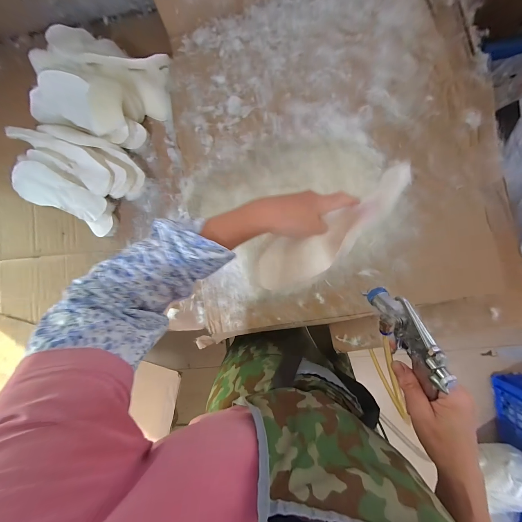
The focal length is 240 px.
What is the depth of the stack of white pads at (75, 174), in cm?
51.0
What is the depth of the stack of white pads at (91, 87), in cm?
51.1
